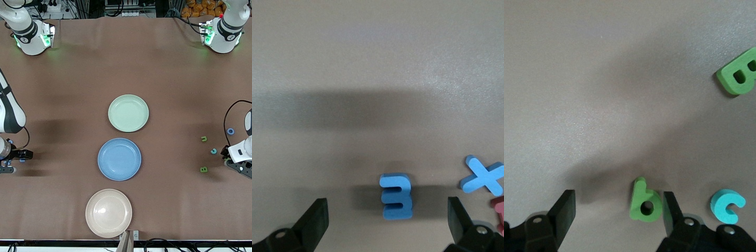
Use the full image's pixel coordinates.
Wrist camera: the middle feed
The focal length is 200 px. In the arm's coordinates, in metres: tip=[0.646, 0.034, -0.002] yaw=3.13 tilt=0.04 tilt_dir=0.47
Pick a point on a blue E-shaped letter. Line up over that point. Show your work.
Blue E-shaped letter: pixel (396, 196)
Spot straight below the gripper: (388, 200)
Offset right in the picture ~ 0.008 m
Offset up in the picture ~ 0.007 m
Picture right, in the arm's axes = (cos(yaw), sin(yaw)) = (cos(3.13), sin(3.13)) = (-1.000, 0.012)
Picture up, in the arm's axes = (-sin(yaw), cos(yaw)) = (-0.012, -1.000)
Move = offset right * picture right + offset up * picture up = 0.008 * (-1.000, 0.012) + 0.007 * (-0.012, -1.000) = (-0.008, -0.007) m
Goal = tip + move = (0.646, 0.034) + (-0.008, -0.007) = (0.638, 0.027) m
Distance to move = sqrt((-0.008)**2 + (-0.007)**2) = 0.011 m
Lined up before moving (within 0.02 m)? 0.011 < 0.02, so yes
